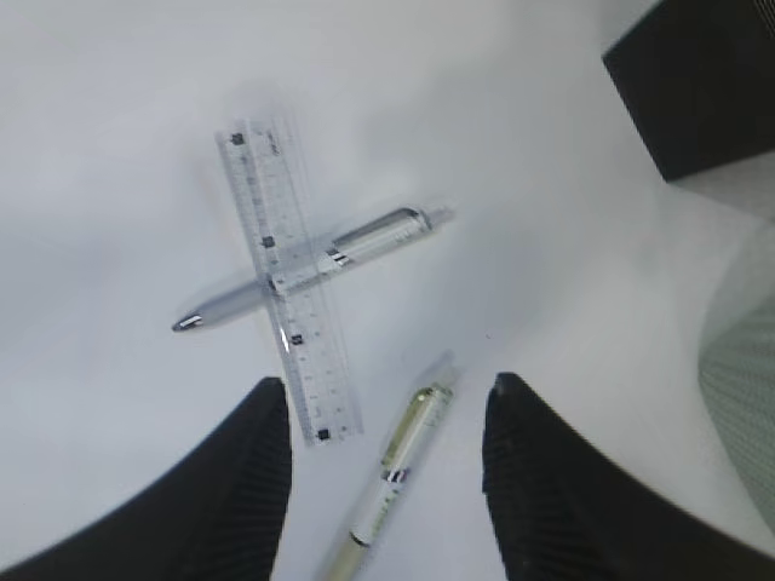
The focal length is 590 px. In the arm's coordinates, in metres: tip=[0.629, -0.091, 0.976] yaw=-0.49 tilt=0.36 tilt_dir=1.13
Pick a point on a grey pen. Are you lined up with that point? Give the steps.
Grey pen: pixel (402, 226)
Where the gripper would land: (384, 294)
Error right in the image ≈ 0.009 m
Error up in the image ≈ 0.034 m
Image right, in the arm's axes = (cos(yaw), sin(yaw)) = (cos(-0.49), sin(-0.49)) = (0.882, -0.471)
Image up, in the arm's axes = (-sin(yaw), cos(yaw)) = (0.471, 0.882)
Move = error right * image right + error up * image up = 0.009 * (0.882, -0.471) + 0.034 * (0.471, 0.882) = (0.024, 0.026) m
Goal = tip + move = (0.629, -0.091) + (0.024, 0.026) = (0.653, -0.065) m
Distance to move = sqrt(0.024^2 + 0.026^2) = 0.035 m
Lined up (within 0.02 m)? 0.035 >= 0.02, so no
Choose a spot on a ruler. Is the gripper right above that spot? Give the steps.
Ruler: pixel (262, 166)
Where the gripper would land: (384, 294)
Error right in the image ≈ -0.062 m
Error up in the image ≈ 0.065 m
Image right, in the arm's axes = (cos(yaw), sin(yaw)) = (cos(-0.49), sin(-0.49)) = (0.882, -0.471)
Image up, in the arm's axes = (-sin(yaw), cos(yaw)) = (0.471, 0.882)
Move = error right * image right + error up * image up = -0.062 * (0.882, -0.471) + 0.065 * (0.471, 0.882) = (-0.024, 0.087) m
Goal = tip + move = (0.629, -0.091) + (-0.024, 0.087) = (0.605, -0.004) m
Distance to move = sqrt((-0.024)^2 + 0.087^2) = 0.090 m
Lined up (within 0.02 m)? 0.090 >= 0.02, so no
